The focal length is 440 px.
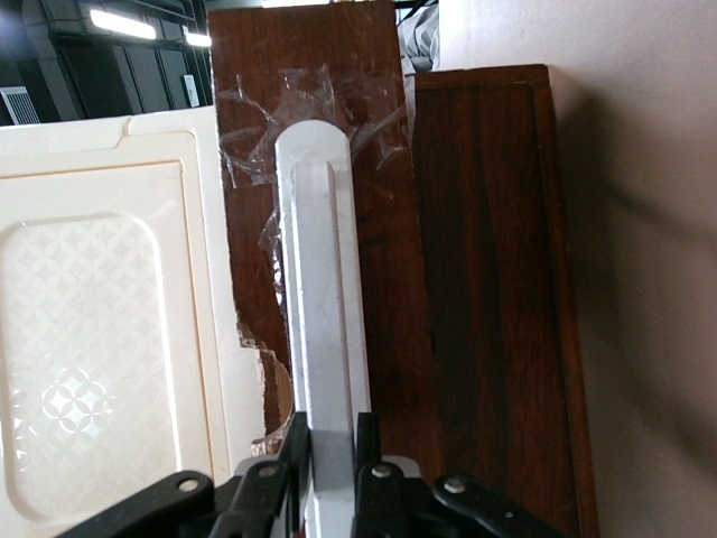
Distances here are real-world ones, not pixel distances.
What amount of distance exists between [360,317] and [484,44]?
0.346 meters

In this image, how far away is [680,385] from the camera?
7.44 inches

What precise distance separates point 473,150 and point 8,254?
12.51 inches

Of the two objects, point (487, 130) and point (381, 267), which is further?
point (487, 130)

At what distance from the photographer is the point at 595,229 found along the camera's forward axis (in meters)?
0.245

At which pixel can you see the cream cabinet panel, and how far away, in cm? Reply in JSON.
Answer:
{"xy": [100, 314], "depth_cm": 29.3}

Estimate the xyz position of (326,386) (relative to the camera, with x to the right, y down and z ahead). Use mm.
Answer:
(-12, 37, 145)

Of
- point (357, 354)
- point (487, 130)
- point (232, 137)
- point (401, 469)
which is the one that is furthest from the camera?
point (487, 130)

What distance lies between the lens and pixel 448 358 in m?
0.280

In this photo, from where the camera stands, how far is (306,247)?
14.4cm

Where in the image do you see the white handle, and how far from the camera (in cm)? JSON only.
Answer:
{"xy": [320, 293], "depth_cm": 14.5}

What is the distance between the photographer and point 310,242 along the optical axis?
0.144m

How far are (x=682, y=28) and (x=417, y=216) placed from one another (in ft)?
0.399

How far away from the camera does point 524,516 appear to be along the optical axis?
0.321 feet

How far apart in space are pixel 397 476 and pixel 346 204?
0.087 meters

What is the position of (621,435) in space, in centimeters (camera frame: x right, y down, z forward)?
(14.6, 9.0, 24.3)

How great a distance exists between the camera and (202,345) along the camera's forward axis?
291 mm

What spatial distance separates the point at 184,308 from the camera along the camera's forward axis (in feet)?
0.956

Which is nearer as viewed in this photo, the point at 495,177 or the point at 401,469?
the point at 401,469
